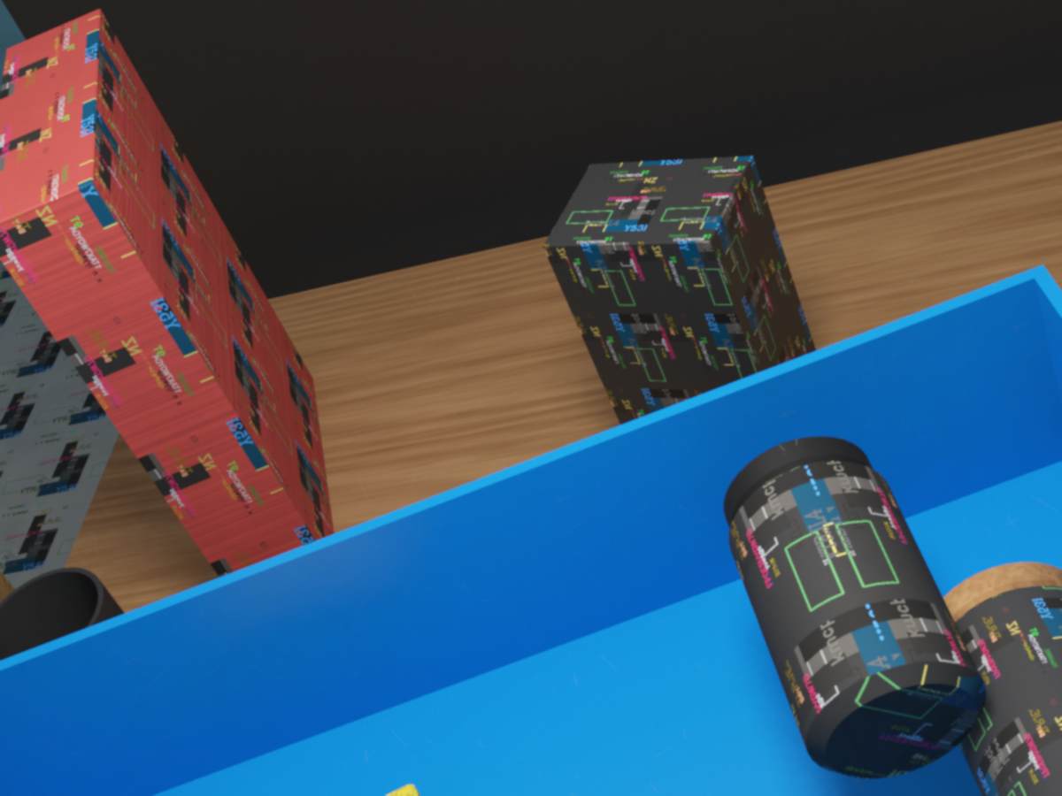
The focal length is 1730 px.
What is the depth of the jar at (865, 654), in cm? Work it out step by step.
Physical size: about 14.4 cm
Edge pixels: (767, 450), (919, 767)
Size in pixels = sqrt((919 - 767)^2 + (767 - 450)^2) = 352 px
Distance = focal length * physical size / size in pixels = 1730 * 14.4 / 352 = 70.8 cm
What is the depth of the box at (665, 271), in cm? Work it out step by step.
Physical size: about 11.3 cm
Edge pixels: (570, 308), (776, 230)
Size in pixels = sqrt((776 - 570)^2 + (308 - 230)^2) = 220 px
Distance = focal length * physical size / size in pixels = 1730 * 11.3 / 220 = 88.9 cm
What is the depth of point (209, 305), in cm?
94.1
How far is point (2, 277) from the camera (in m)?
3.06
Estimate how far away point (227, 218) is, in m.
1.26
